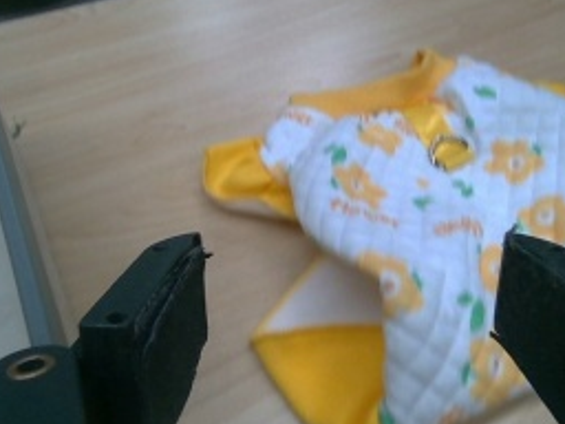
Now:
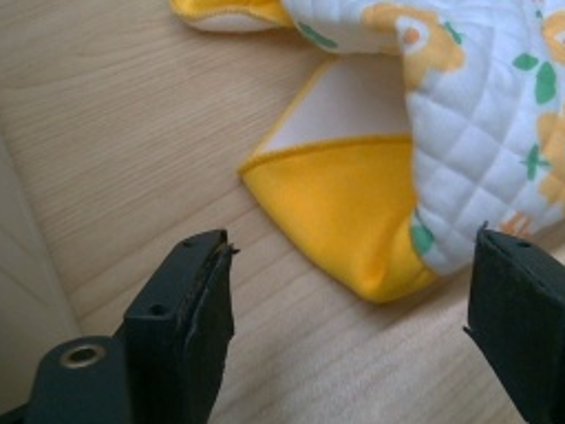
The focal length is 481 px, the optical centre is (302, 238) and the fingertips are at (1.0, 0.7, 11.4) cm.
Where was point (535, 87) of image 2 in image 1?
[470, 319]
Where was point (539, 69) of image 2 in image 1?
[473, 305]
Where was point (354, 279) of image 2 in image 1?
out of view
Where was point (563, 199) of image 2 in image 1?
[486, 399]
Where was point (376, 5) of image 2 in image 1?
[366, 254]
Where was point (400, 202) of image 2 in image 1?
[372, 382]
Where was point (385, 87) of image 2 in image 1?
[365, 290]
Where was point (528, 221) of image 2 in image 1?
[462, 412]
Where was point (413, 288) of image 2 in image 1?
out of view
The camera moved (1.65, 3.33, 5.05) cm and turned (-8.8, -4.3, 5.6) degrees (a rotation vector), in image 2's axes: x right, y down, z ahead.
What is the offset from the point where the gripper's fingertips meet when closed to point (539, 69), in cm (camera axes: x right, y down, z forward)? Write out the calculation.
In image 1: (473, 305)
Lens distortion: small
With the camera's turn undone = (473, 305) rotated by (8.8, 4.3, -5.6) degrees = (516, 213)
Shift in y = 213 - 69 = 144 px
Pixels from centre = 213 - 238 = -25 px
Depth = (focal length * move down - pixels from centre * move ahead) / shift = (481 * 3.33 - (-25) * 5.05) / 144 = (1601.73 - (-126.25)) / 144 = 1727.98 / 144 = 12.0 cm
Right of the camera = (x - centre x) * depth / focal length = (539 - 302) * 12.0 / 481 = 5.9 cm
Down from the camera = (y - centre y) * depth / focal length = (69 - 238) * 12.0 / 481 = -4.2 cm
Offset = (right, down, depth) - fingertips = (5.9, -4.2, 12.0) - (1.0, 0.7, 11.4) = (4.9, -4.9, 0.6) cm
Between the fingers? no
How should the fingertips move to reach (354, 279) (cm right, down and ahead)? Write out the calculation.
In image 1: out of view, so can't triangulate
Estimated depth ≈ 13.1 cm
Right of the camera = (x - centre x) * depth / focal length = (354 - 302) * 13.1 / 481 = 1.4 cm
Down from the camera = (y - centre y) * depth / focal length = (279 - 238) * 13.1 / 481 = 1.1 cm
Offset = (right, down, depth) - fingertips = (1.4, 1.1, 13.1) - (1.0, 0.7, 11.4) = (0.4, 0.4, 1.7) cm
Between the fingers? no
